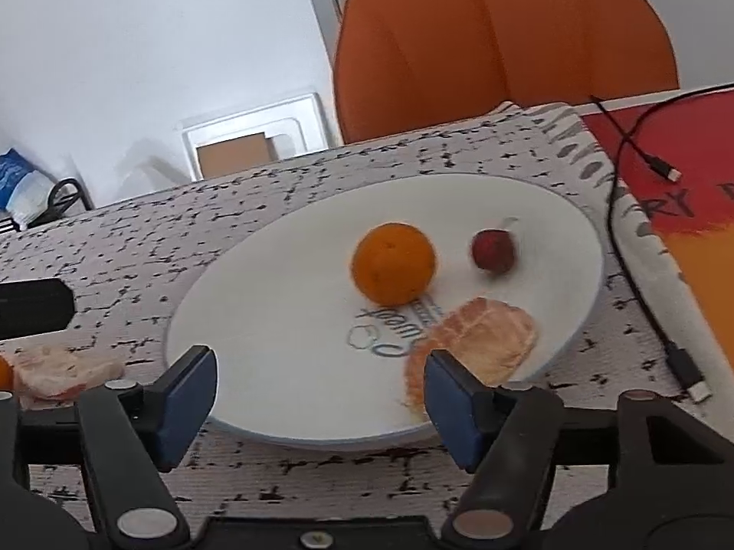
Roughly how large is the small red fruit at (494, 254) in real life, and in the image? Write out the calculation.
True size ≈ 2.4 cm
Endpoints: (494, 229), (494, 277)
Apparent size = 277 - 229 = 48 px
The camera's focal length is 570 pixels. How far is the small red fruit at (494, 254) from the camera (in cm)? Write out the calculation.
Depth = focal length * true size / apparent size = 570 * 2.4 / 48 = 28.5 cm
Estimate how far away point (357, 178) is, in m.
0.452
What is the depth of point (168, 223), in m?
0.499
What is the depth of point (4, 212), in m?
1.907
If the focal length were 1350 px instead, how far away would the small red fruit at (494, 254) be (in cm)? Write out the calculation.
Depth = focal length * true size / apparent size = 1350 * 2.4 / 48 = 67.5 cm
